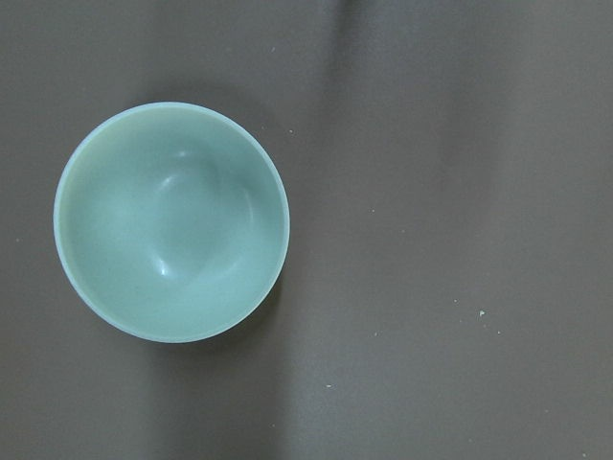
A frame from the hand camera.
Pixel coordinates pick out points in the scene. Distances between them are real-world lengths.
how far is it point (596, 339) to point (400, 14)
About 25.2 centimetres apart.
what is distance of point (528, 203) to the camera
The depth is 29.3 centimetres.
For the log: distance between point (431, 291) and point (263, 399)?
Best guess: 13.8 centimetres.
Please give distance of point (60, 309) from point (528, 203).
Roughly 32.9 centimetres in a straight line.
